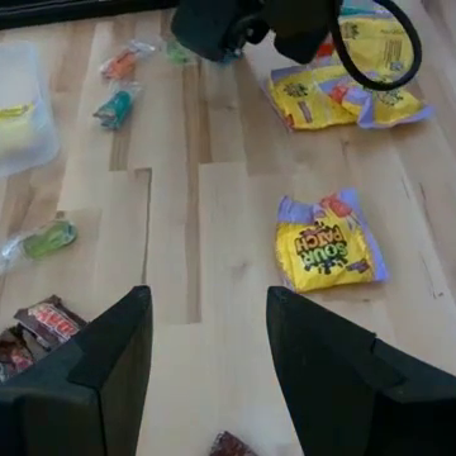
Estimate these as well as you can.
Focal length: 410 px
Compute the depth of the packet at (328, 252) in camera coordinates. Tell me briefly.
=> From where the picture was taken, the packet at (328, 252) is about 11.7 inches away.
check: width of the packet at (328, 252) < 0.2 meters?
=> yes
